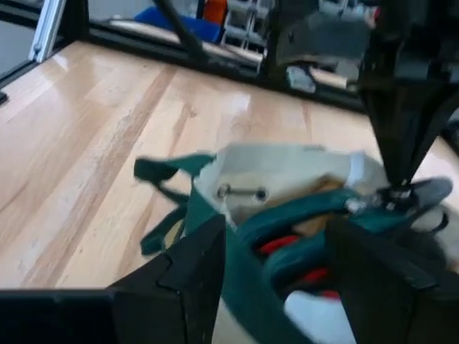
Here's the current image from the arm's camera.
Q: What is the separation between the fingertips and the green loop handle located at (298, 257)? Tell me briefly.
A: Around 0.037 meters to the green loop handle located at (298, 257).
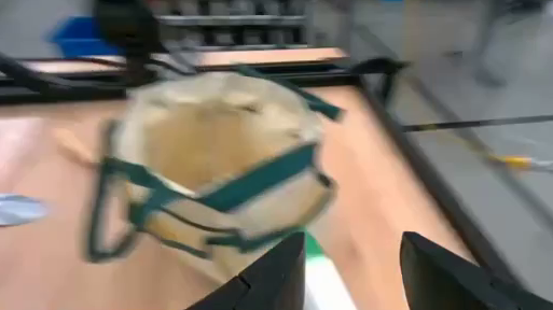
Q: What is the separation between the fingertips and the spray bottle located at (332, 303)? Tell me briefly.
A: Around 0.046 meters to the spray bottle located at (332, 303).
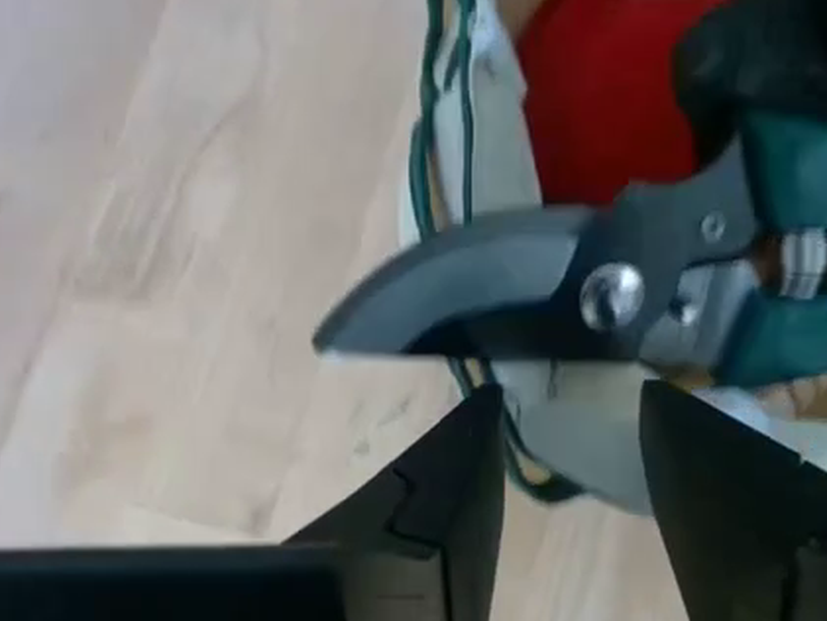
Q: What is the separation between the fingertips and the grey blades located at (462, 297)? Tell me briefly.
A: Around 0.027 meters to the grey blades located at (462, 297).
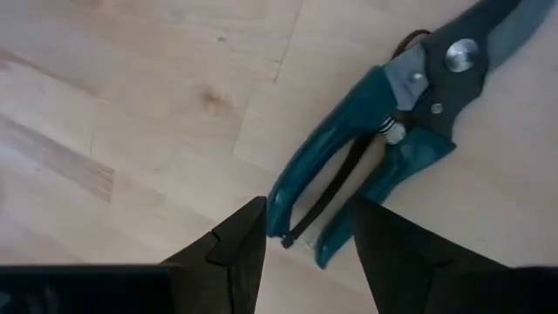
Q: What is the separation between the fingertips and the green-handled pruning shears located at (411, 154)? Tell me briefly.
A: Around 0.057 meters to the green-handled pruning shears located at (411, 154).
